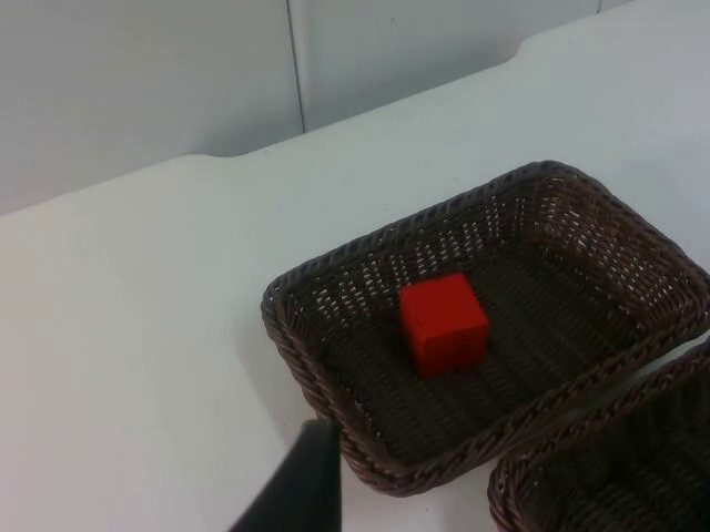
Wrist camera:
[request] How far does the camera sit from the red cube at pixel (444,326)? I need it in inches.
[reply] 18.5 inches
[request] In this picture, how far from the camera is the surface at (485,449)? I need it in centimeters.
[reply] 41.0 centimeters
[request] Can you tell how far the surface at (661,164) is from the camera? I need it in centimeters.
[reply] 67.1 centimeters
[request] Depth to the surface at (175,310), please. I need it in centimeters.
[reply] 57.3 centimeters
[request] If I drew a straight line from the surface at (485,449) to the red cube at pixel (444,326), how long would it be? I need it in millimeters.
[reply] 93 millimeters
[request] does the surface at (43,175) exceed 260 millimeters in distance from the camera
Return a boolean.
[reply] True
